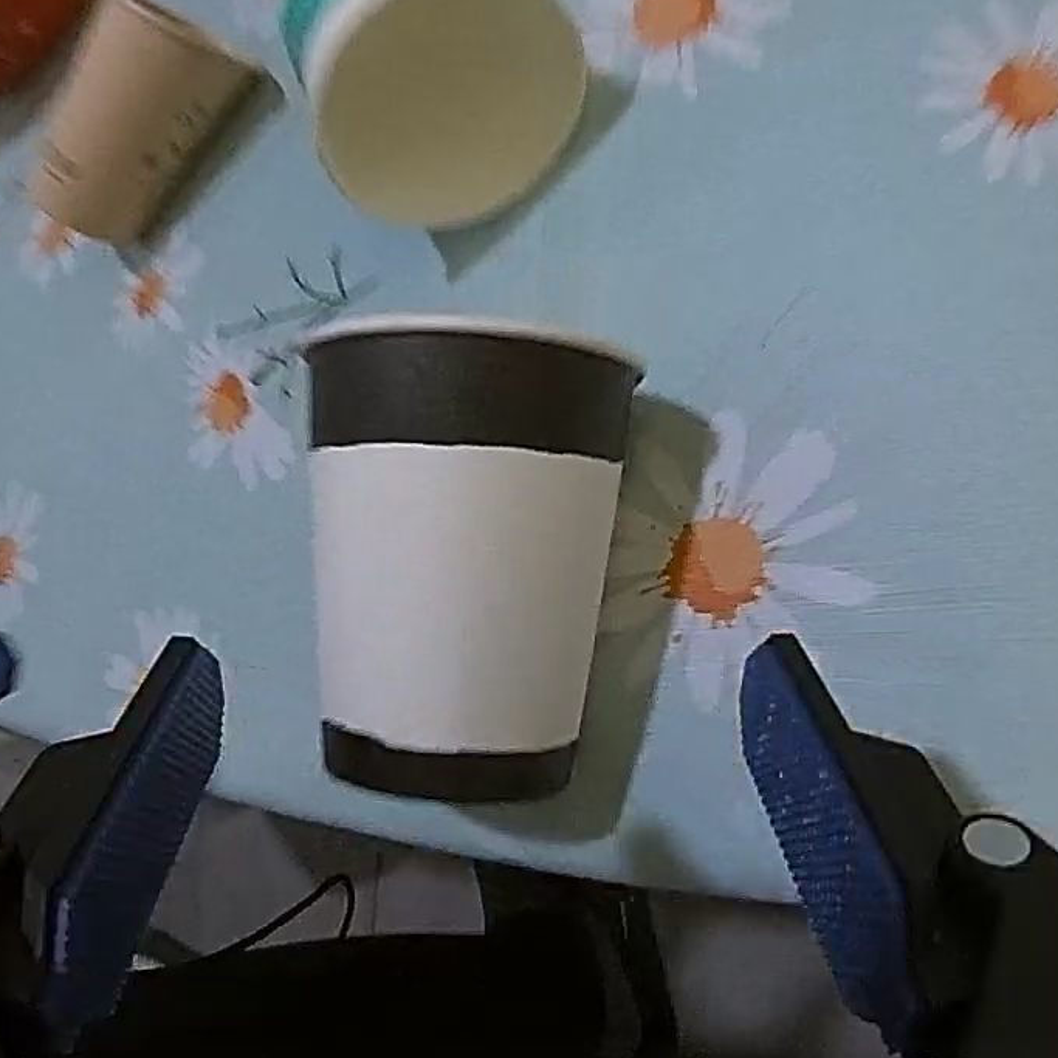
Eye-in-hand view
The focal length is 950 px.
- Along the image's horizontal, which way should someone push the beige mug to move it toward the black-banded white cup, left or right?
- right
- In a camera frame with z pointing forward, is the z-offset from the beige mug to the black-banded white cup positive or negative?
- negative
- Discarding the one that sits lower in the picture, which of the beige mug or the black-banded white cup is kept?
- the beige mug
- After a pan to centre the beige mug that stops halfway, on which side of centre does the beige mug remain, left or right?
- left
- Which fits the blank to make this false, closer to or farther from: 'the beige mug is ___ the camera than the black-banded white cup'?
- closer to
